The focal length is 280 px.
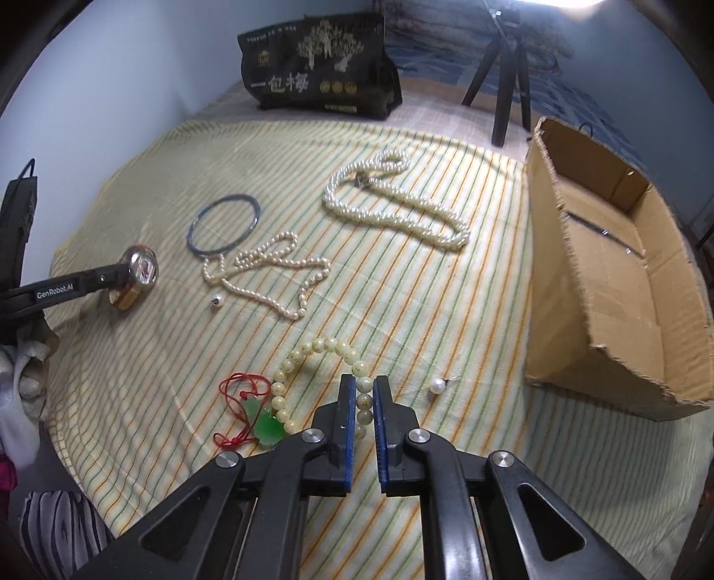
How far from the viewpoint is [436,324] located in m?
0.16

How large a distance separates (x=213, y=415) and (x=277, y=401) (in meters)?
0.05

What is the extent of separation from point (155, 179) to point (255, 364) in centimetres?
32.0

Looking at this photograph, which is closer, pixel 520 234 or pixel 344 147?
pixel 520 234

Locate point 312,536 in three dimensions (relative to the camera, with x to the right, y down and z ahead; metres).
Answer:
(-0.025, 0.121, 0.108)

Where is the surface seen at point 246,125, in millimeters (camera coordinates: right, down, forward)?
(-152, -250, 287)

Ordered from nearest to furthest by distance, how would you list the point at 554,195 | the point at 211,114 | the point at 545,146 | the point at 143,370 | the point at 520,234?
1. the point at 554,195
2. the point at 143,370
3. the point at 520,234
4. the point at 545,146
5. the point at 211,114

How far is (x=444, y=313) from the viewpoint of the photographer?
6.32 inches

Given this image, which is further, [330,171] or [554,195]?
[330,171]

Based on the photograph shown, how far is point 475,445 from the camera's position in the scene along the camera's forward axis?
12.6 cm

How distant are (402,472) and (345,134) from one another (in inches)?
12.33

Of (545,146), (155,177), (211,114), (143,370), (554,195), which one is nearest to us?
(554,195)

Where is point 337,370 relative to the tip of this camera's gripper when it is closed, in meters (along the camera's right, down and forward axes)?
(-0.013, -0.003, 0.021)

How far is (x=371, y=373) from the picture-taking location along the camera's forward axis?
148mm

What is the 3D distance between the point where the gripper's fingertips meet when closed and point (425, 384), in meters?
0.04

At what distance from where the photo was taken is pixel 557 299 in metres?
0.11

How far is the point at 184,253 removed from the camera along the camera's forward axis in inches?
7.85

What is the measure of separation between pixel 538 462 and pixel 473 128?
0.36 meters

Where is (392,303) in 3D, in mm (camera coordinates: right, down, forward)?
(20, -4, 166)

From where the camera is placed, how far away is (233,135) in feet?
0.94

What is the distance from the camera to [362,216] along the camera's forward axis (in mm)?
194

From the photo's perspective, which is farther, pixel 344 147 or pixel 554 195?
pixel 344 147

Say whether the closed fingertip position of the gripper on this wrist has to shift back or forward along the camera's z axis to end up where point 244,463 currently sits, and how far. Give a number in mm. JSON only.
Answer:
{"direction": "back", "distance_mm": 63}

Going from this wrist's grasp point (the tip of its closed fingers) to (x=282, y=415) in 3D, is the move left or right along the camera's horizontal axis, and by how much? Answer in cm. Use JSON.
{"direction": "left", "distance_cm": 4.1}

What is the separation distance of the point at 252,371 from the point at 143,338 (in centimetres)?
11.1

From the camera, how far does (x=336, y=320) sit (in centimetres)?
16.4

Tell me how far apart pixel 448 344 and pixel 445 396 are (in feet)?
0.10
